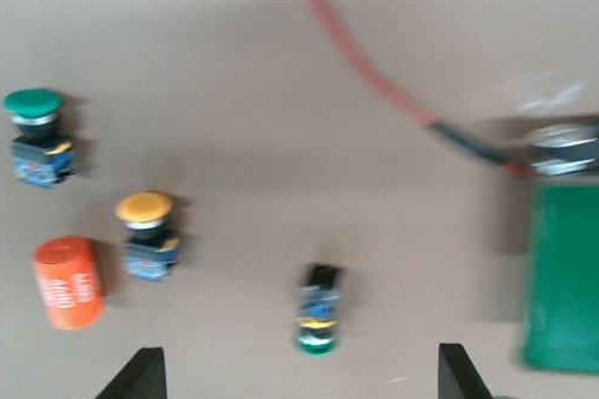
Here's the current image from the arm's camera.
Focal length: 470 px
(1) How far apart are the fingertips and the green-capped button at pixel (36, 103) in centimeters? Answer in a sentence.
Solution: The gap is 32.8 cm.
(2) left or right for the orange cylinder at pixel (65, 262)
Answer in a sentence.
Solution: The answer is left.
(3) From the jaws, how far left or right is the yellow button at pixel (147, 206) in centimeters? Tell me briefly.
Solution: Something like 14.8 cm to the left.
(4) The yellow button at pixel (147, 206) — how far ahead of the fingertips along the approach axis in centimeters? Answer in a sentence.
Solution: I'd say 23.1 cm.
(5) How much farther forward along the gripper's axis is the orange cylinder at pixel (65, 262) than the fingertips in centimeters? Tell me briefly.
Solution: Close to 25.3 cm.
